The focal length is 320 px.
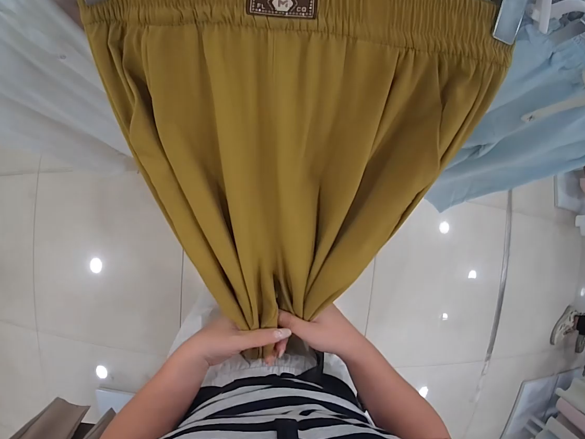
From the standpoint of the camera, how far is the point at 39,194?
1143 mm

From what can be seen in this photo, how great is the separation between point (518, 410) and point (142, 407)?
1.990 metres

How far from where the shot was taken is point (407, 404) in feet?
1.077

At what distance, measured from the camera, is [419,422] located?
1.045 ft

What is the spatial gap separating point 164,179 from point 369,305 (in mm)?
1198

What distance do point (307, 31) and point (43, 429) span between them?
46.64 inches

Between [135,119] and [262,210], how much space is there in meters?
0.134

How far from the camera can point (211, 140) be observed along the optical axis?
0.770 feet

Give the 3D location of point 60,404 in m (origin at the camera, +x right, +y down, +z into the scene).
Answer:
(-0.814, 0.642, 0.774)

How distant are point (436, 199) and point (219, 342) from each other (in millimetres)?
939

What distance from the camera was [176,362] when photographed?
333mm

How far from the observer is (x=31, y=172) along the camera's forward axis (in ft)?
3.696

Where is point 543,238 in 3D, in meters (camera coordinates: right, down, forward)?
(1.357, 0.052, 1.330)

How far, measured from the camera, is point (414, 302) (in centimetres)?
128.3

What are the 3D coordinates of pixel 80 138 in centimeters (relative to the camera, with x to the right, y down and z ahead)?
(-51.8, -21.9, 65.9)

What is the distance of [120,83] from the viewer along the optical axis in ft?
0.672

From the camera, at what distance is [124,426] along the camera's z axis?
0.923 ft
